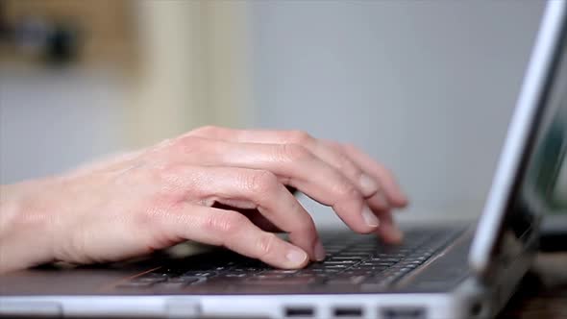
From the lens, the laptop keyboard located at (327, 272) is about 47.4cm away.
